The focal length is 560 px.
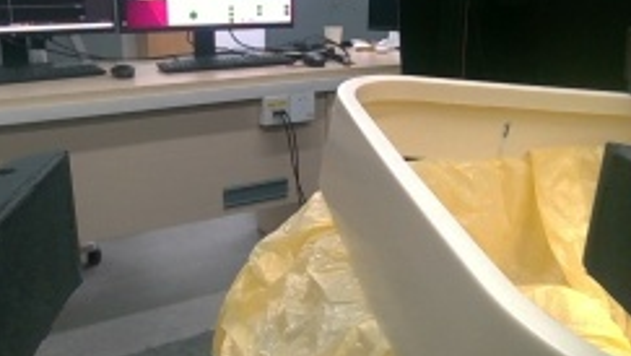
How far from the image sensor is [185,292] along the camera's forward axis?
6.010 feet

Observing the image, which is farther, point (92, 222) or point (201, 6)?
point (201, 6)

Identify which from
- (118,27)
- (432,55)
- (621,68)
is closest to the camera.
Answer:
(621,68)

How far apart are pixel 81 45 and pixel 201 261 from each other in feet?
3.092

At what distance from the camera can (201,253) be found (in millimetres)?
2089

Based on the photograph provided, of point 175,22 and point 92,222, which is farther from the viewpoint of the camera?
point 175,22

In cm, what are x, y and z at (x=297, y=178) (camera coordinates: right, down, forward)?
(-5.8, -0.2, 171.0)

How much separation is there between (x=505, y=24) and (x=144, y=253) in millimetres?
1442

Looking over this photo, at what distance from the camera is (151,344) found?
1578mm

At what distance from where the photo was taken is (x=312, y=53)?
1.815m

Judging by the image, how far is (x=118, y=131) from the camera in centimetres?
140.3

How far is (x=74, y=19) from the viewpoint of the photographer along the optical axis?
63.07 inches

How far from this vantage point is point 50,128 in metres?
1.319

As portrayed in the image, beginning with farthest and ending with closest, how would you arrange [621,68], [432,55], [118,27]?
[118,27], [432,55], [621,68]

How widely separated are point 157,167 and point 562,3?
44.28 inches

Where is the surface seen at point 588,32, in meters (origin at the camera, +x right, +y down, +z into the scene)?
(0.662, -0.357, 1.404)

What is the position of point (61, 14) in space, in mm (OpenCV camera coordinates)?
(-756, -485, 1584)

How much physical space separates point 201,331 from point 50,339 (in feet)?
1.399

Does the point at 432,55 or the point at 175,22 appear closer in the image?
the point at 432,55

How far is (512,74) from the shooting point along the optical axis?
156.9 cm

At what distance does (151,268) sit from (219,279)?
252mm

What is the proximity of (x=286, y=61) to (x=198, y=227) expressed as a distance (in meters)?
0.868

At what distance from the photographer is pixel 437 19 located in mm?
1474
